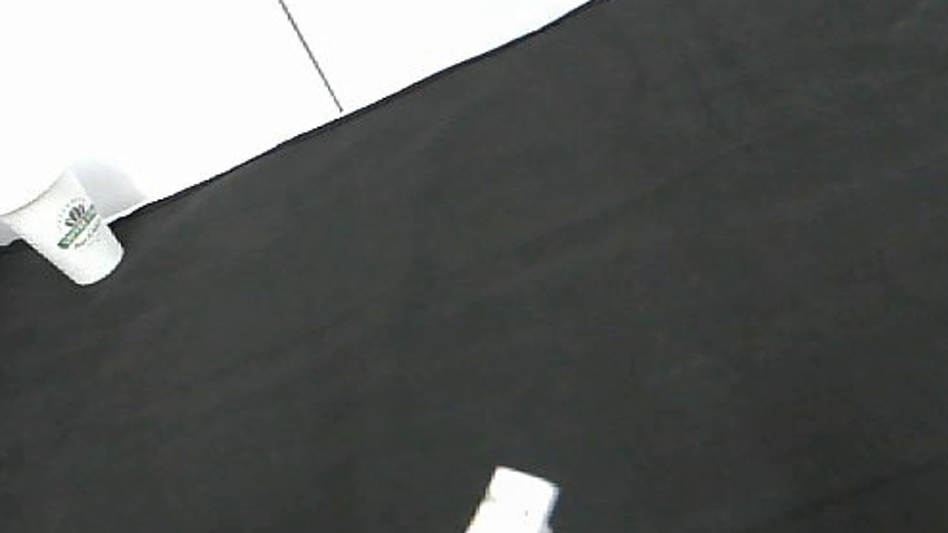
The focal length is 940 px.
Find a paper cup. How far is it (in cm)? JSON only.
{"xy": [43, 206], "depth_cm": 86.2}
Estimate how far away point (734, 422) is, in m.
0.557
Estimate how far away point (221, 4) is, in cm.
88.1
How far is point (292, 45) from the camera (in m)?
0.917
